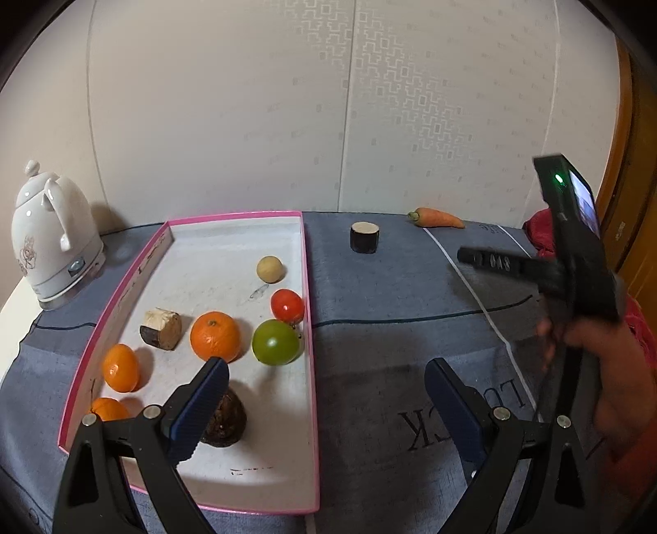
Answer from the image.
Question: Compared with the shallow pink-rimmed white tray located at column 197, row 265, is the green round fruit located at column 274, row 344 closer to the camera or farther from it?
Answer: closer

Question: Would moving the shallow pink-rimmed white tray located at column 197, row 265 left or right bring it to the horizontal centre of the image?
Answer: right

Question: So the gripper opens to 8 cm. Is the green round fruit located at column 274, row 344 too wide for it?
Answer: No.

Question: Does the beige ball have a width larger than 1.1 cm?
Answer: Yes.

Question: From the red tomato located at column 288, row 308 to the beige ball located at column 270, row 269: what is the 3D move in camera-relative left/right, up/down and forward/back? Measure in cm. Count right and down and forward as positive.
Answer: (-2.3, -3.3, 3.6)

